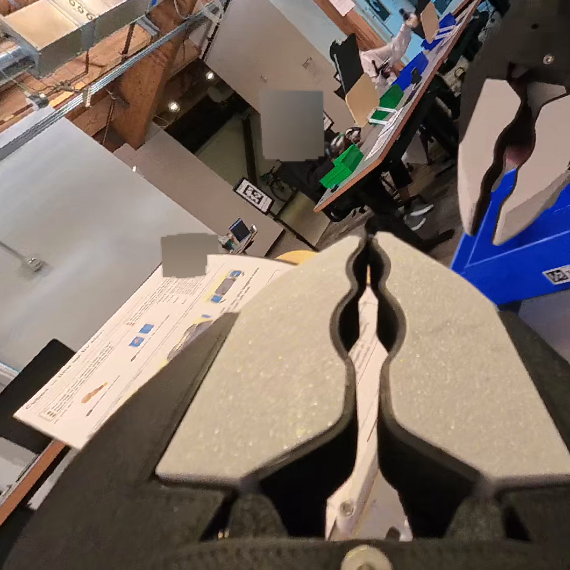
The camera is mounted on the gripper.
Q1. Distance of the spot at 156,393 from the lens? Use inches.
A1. 3.2

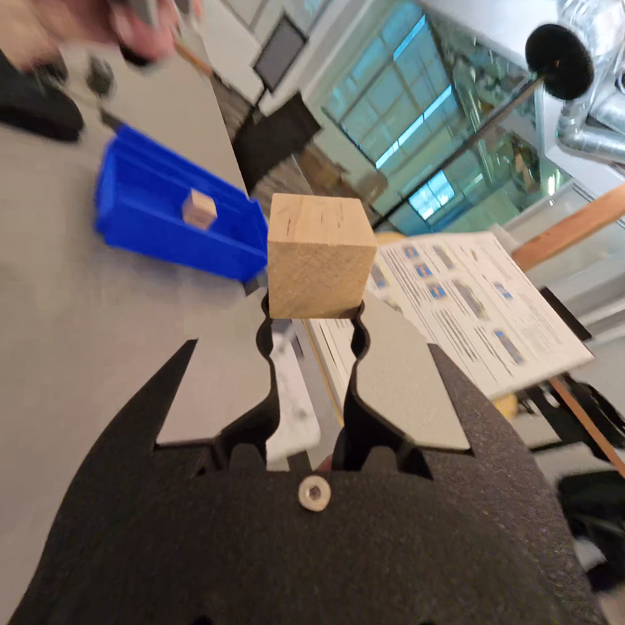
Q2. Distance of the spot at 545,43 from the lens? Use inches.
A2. 49.1

